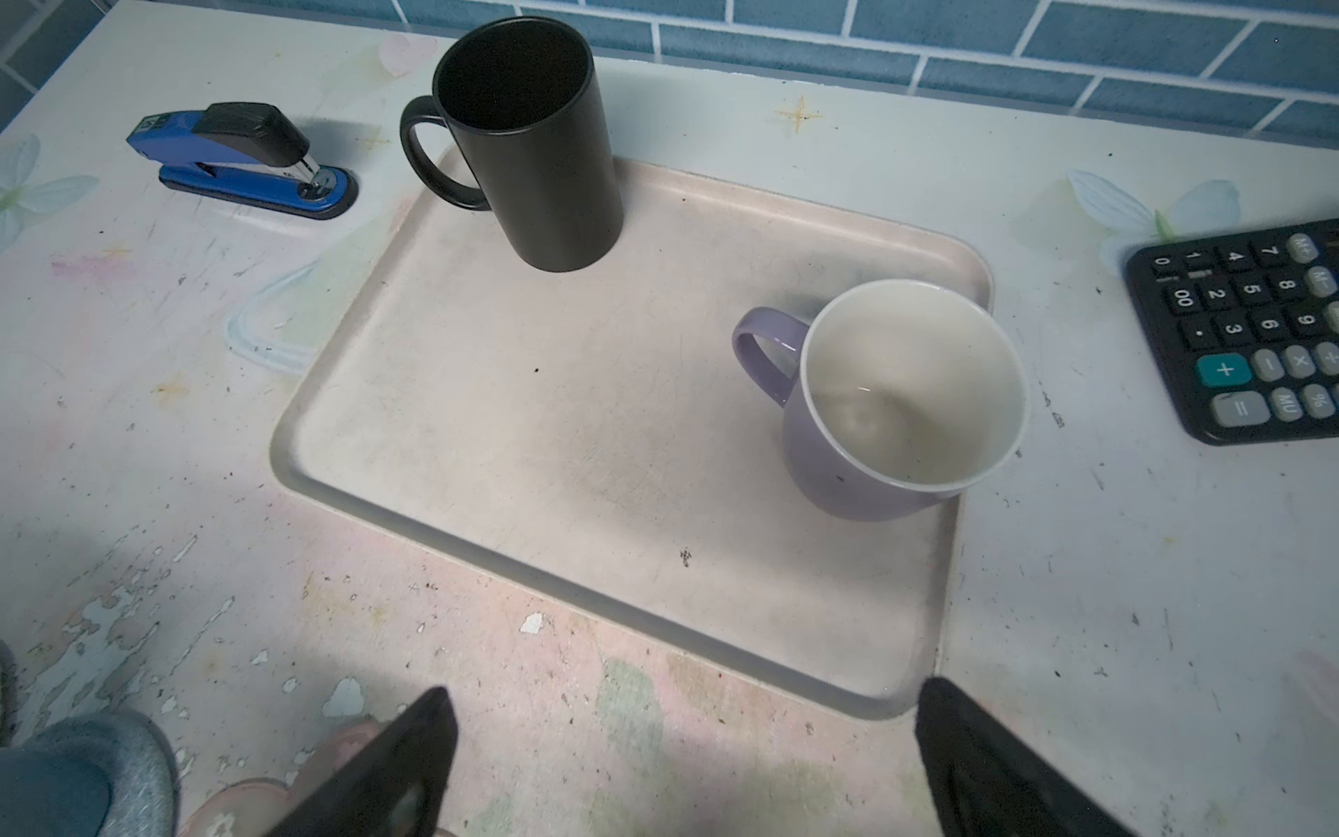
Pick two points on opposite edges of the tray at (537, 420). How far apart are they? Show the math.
Actual size ≈ 27.3 cm
Edges: (582, 609), (741, 186)
Apparent size = sqrt((741 - 582)^2 + (609 - 186)^2) = 452 px
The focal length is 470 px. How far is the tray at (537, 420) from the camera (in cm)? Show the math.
Depth = focal length * actual size / apparent size = 470 * 27.3 / 452 = 28.4 cm
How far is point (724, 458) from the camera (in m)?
0.270
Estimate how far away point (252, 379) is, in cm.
30.8
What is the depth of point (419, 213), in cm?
33.9
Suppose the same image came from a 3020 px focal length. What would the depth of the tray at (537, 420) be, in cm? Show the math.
Depth = focal length * actual size / apparent size = 3020 * 27.3 / 452 = 182.4 cm
